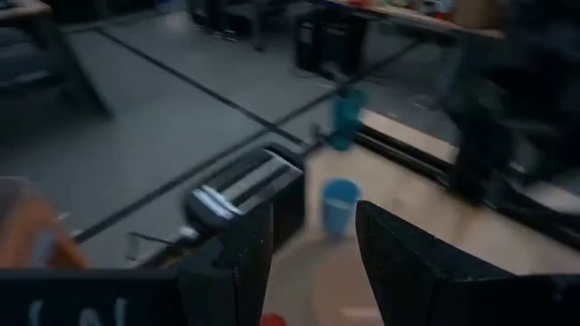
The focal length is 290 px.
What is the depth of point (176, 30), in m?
4.29
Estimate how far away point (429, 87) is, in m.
3.13
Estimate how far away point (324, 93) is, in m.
2.94
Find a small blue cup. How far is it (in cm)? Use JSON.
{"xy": [341, 193], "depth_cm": 59.1}
